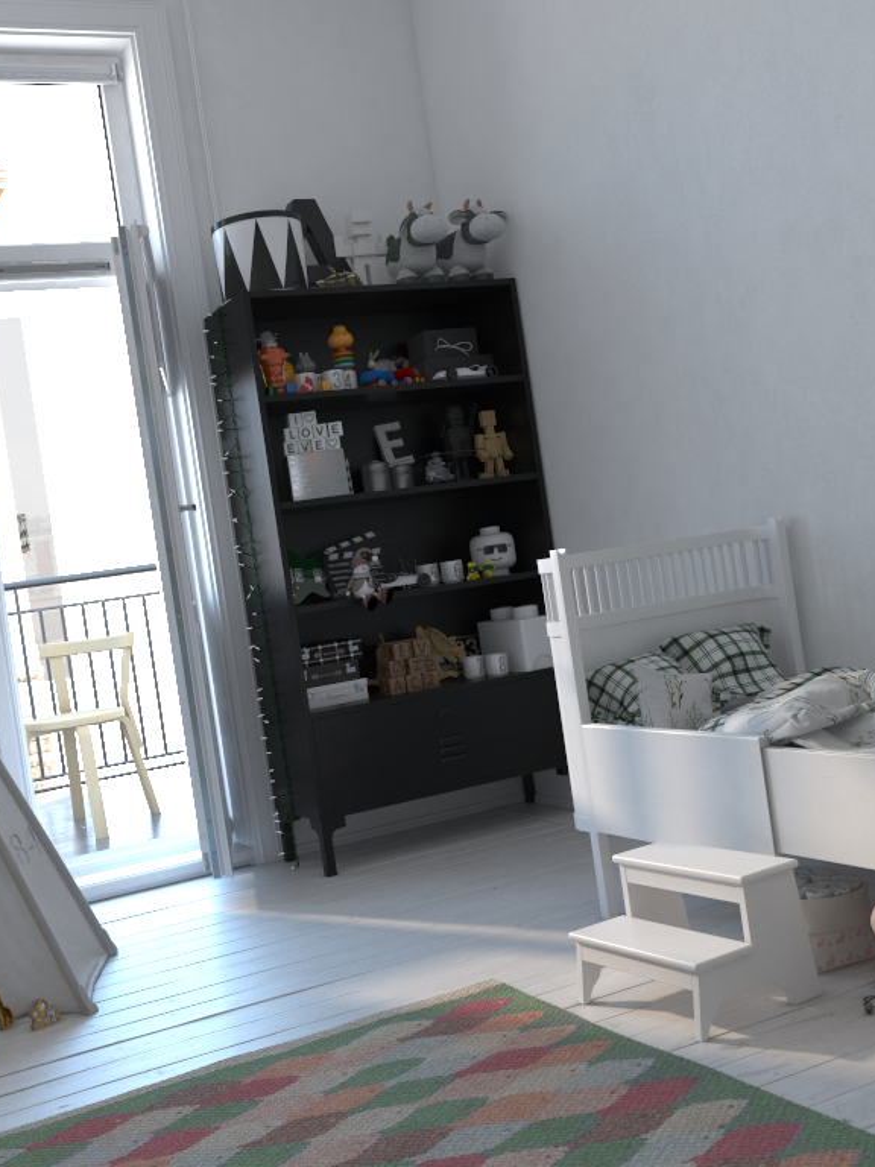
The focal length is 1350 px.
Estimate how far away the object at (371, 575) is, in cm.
391.7
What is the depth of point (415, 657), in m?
4.171
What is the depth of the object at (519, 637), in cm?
428.3
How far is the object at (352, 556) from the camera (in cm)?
419.7
